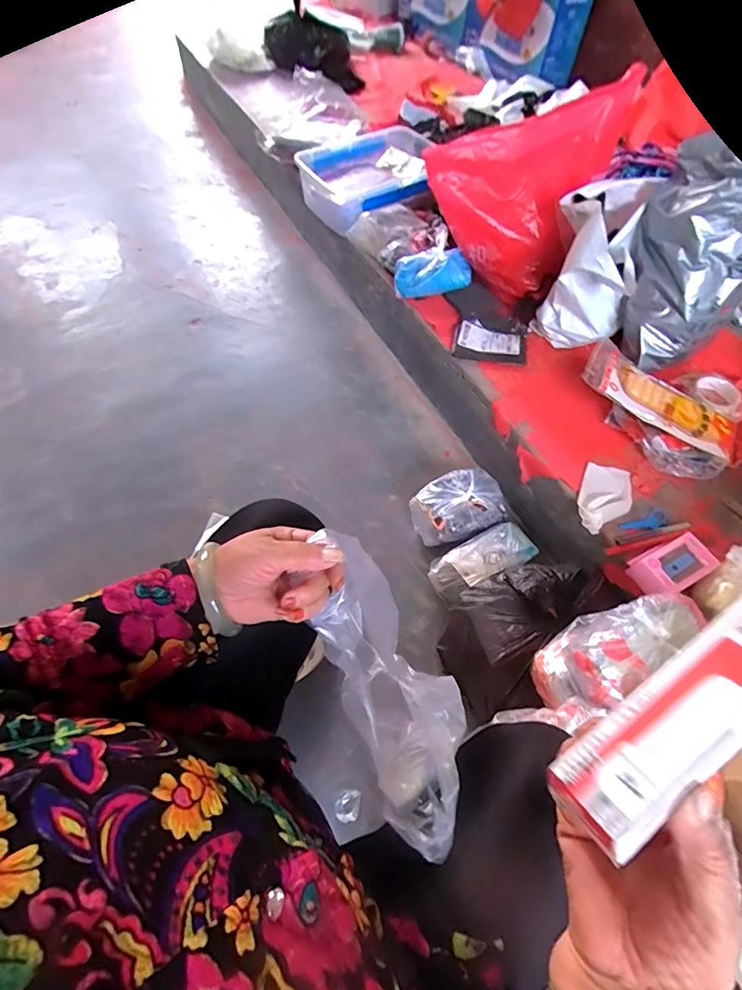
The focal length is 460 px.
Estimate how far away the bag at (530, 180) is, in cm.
89.9
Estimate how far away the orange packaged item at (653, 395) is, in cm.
85.0
